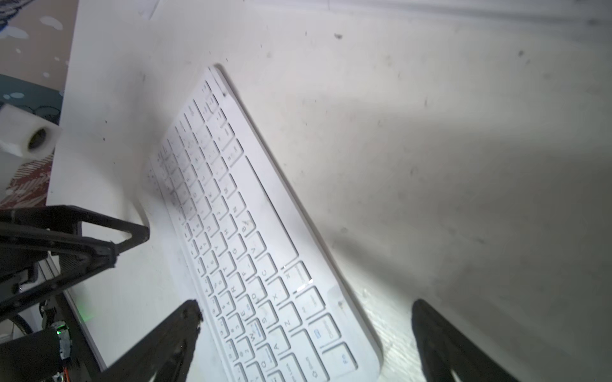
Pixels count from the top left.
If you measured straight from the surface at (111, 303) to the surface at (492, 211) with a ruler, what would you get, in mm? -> ~397 mm
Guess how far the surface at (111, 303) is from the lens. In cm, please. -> ~27.5 cm
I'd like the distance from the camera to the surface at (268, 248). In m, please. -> ~0.158 m
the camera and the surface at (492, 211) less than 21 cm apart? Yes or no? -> yes
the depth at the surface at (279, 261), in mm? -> ~153 mm
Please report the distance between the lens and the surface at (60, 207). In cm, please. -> ~21.0 cm
